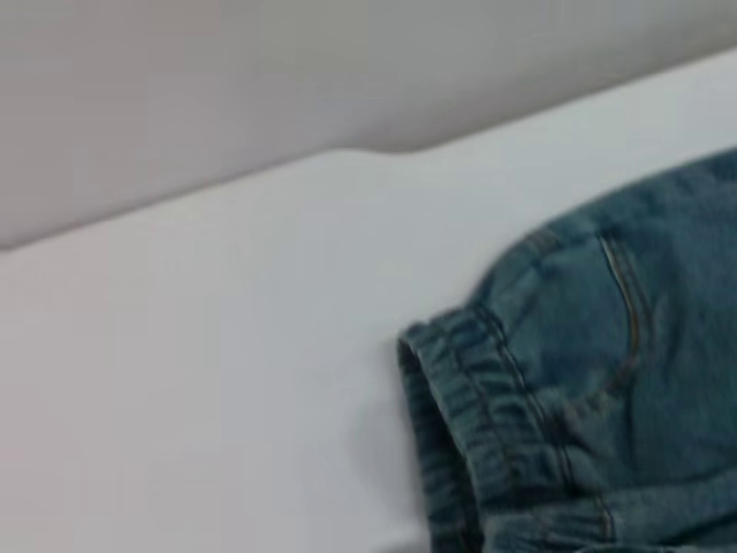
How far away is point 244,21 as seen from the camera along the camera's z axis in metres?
0.37

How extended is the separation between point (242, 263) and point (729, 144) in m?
0.28

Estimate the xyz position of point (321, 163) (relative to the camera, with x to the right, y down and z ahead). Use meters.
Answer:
(-0.024, -0.072, 0.432)

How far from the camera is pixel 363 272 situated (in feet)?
1.25

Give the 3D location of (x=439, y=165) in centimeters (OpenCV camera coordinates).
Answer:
(4.7, -6.8, 41.8)

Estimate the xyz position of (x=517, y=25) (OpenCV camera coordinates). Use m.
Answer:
(0.094, -0.152, 0.423)

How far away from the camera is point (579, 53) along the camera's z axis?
1.505 ft

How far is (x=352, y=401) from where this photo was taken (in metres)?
0.34

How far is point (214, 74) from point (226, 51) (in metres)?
0.02

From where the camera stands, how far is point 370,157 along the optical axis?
1.407ft

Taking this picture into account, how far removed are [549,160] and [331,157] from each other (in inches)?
5.15

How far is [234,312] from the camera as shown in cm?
38.4

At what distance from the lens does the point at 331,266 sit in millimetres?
387

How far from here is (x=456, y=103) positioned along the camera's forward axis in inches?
18.08

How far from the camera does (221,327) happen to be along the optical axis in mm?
382

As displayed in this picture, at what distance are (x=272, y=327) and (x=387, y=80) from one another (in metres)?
0.17

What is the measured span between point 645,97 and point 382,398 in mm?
249

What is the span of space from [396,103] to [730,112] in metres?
0.20
